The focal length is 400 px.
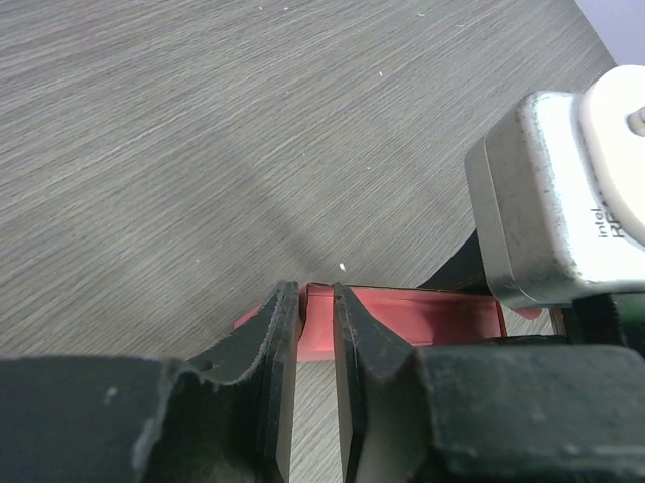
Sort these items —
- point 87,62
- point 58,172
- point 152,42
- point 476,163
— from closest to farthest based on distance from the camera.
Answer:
point 476,163
point 58,172
point 87,62
point 152,42

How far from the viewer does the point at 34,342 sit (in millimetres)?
192

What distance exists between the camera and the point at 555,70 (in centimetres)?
45.3

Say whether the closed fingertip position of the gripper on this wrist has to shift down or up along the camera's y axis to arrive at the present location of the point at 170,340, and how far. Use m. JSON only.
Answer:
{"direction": "down", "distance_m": 0.035}

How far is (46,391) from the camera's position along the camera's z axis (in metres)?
0.032

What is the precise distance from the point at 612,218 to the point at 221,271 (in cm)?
20.3

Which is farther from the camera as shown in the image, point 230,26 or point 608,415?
point 230,26

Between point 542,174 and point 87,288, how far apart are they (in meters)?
0.215

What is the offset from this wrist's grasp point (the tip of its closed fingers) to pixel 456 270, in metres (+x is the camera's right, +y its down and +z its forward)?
(0.064, -0.006, 0.031)

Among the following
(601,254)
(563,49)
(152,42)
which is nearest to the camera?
(601,254)

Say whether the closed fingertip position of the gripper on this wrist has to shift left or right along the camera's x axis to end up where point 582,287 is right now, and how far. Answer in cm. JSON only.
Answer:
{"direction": "right", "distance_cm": 5.1}

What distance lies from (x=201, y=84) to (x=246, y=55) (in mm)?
43

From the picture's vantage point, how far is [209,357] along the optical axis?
0.078m

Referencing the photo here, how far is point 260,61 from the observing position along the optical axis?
11.21 inches

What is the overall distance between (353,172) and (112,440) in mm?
278

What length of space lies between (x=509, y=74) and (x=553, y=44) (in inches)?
4.40

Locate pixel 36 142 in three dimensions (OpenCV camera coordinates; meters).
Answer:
(-0.156, -0.055, 0.212)

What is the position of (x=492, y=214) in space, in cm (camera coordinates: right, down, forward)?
(3.7, -0.6, 8.6)

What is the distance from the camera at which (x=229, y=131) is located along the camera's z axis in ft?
0.859

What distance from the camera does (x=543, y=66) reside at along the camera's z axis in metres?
0.443

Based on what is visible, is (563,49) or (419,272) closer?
(419,272)

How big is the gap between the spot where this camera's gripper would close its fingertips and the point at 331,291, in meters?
0.025

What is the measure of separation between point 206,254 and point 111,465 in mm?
215

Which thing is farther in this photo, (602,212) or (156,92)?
(156,92)

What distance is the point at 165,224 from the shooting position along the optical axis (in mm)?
231

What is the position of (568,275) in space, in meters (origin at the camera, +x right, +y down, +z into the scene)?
(0.044, 0.006, 0.070)

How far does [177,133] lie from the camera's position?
24.7 centimetres
